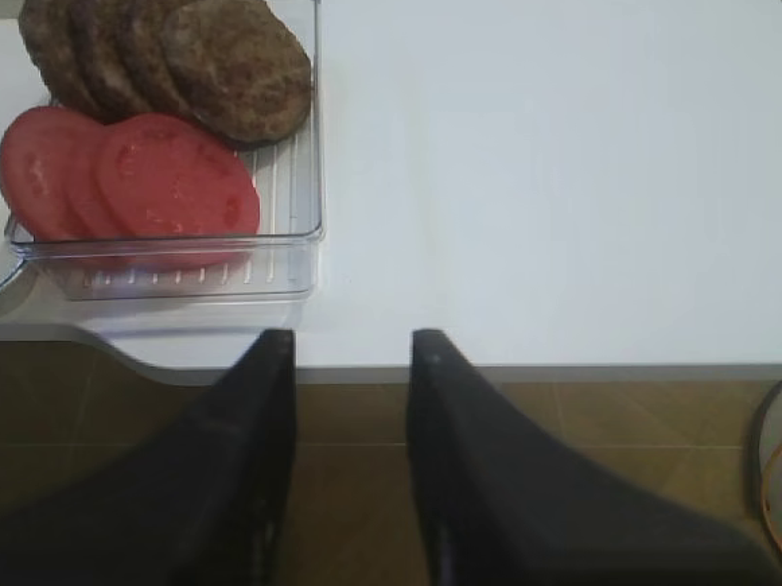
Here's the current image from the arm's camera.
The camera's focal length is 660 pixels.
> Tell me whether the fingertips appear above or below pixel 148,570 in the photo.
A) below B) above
B
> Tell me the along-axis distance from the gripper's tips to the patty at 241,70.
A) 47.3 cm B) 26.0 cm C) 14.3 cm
B
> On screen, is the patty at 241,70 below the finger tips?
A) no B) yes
A
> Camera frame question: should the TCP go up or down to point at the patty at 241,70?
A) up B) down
A
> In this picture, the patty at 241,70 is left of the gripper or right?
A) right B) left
B
